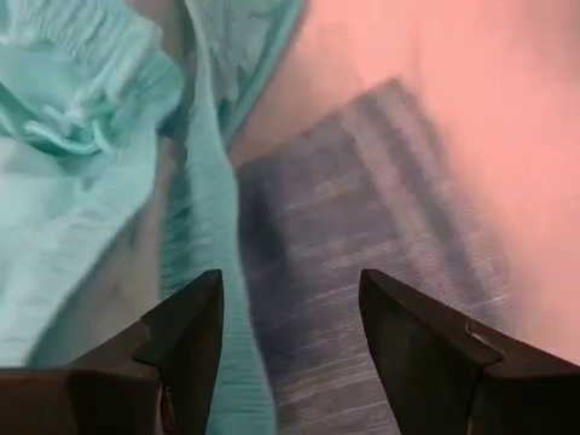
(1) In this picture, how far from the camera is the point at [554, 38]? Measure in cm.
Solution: 17.0 centimeters
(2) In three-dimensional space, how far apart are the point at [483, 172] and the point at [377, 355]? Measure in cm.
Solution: 10.2 centimeters
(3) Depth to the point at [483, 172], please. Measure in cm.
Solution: 16.4 centimeters
